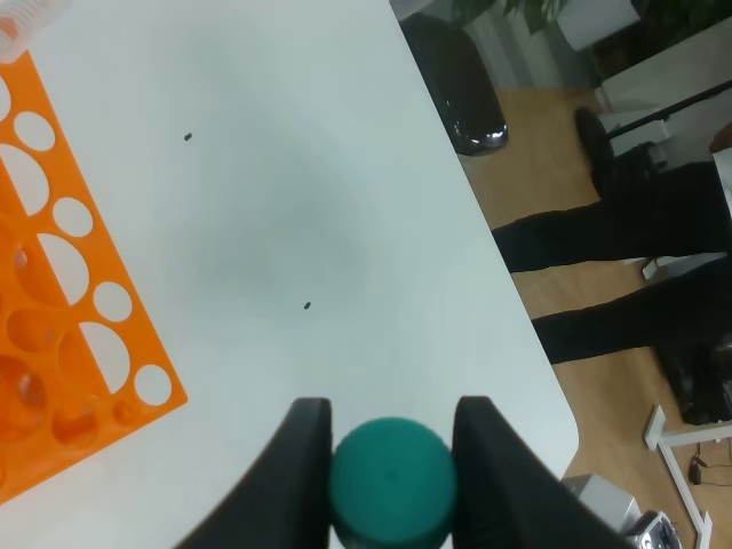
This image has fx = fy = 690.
If I'm looking through this camera, how far away is the point at (54, 518)?
Answer: around 27.7 cm
I want the one farther from the camera, the point at (65, 406) or the point at (237, 276).
Answer: the point at (237, 276)
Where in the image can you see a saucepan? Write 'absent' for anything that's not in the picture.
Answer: absent
Where in the image can you see the teal cap? Write 'absent' for anything that's not in the picture.
Answer: (392, 482)
